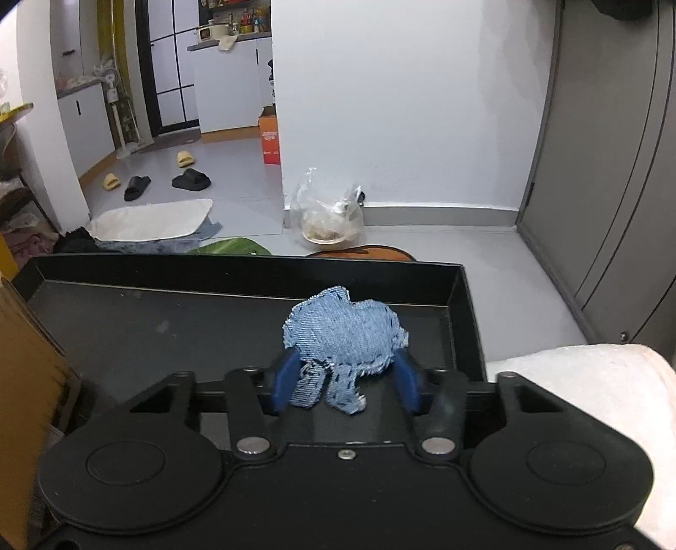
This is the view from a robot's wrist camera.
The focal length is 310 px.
The black tray at pixel (x=139, y=322) — depth? In m, please.
0.187
The plastic bag at pixel (x=329, y=216) — depth? In m, please.
0.937
The surface at (x=298, y=287) — depth? In m, please.
0.194
The surface at (x=539, y=165) — depth? In m, please.
0.949
